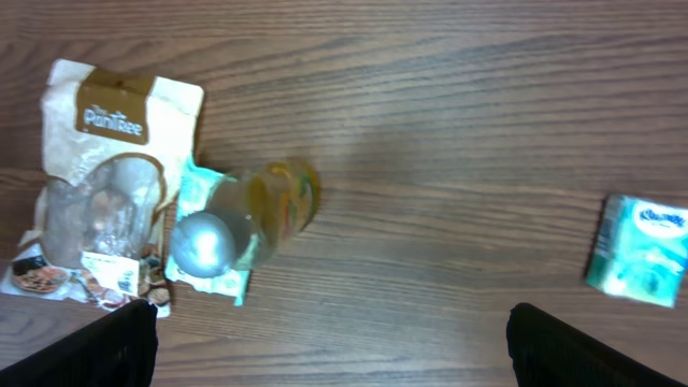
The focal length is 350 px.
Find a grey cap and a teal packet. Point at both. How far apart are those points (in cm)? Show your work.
Grey cap: at (211, 234), depth ≈ 15.2 cm
Teal packet: at (636, 269), depth ≈ 25.7 cm
Offset in the image plane ≈ 28.0 cm
Depth offset = 25.7 - 15.2 = 10.5 cm
Distance = √(offset in the image plane² + depth offset²) = √(28.0² + 10.5²) = 29.9 cm
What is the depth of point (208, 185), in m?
0.289
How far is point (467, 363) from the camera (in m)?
0.312
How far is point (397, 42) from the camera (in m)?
0.286
